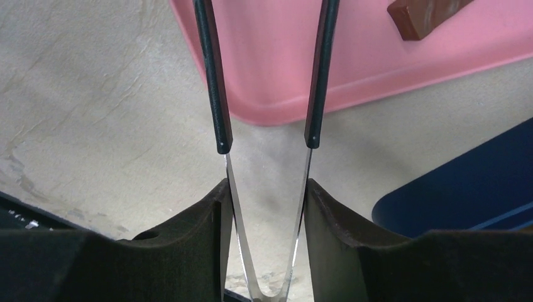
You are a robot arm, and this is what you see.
If a hook dragged the brown bar near 418,15 horizontally until it reached the nearer side edge of the picture, would it move right or left?
right

If the robot turns its camera a little to the left, does the pink tray near 383,66 move toward the middle of the view?
no

